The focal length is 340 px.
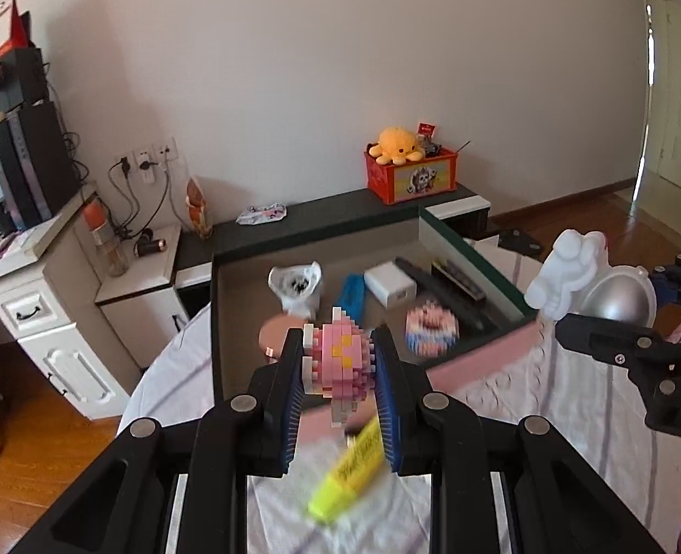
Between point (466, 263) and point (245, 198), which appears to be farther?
point (245, 198)

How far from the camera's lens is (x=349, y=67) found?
112.0cm

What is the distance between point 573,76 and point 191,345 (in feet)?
7.542

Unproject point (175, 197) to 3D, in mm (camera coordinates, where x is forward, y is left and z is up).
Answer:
(1182, 648, 301)

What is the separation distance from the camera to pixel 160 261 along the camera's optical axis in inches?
40.77

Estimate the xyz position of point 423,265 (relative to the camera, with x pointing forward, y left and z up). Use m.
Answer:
(0.425, -0.107, 0.014)

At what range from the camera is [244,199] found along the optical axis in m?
1.293

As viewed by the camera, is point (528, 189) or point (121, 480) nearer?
point (121, 480)

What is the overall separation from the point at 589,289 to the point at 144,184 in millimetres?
1359

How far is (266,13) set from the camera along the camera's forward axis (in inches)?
36.02

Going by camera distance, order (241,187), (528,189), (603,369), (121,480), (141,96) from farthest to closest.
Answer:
(528,189) → (241,187) → (141,96) → (603,369) → (121,480)

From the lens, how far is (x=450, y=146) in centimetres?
145.1

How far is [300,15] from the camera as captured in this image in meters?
0.953

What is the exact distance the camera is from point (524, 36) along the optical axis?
3.959 feet

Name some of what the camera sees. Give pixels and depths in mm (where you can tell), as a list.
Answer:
- dark remote [439, 289]: 339 mm
- open dark box [471, 257]: 353 mm
- yellow highlighter [345, 471]: 215 mm
- white block [388, 284]: 365 mm
- white plastic bag [297, 284]: 352 mm
- desk [41, 263]

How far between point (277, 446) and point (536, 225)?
7.040 feet

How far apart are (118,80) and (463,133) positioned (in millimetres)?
1507

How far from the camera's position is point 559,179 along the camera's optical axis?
1811 mm
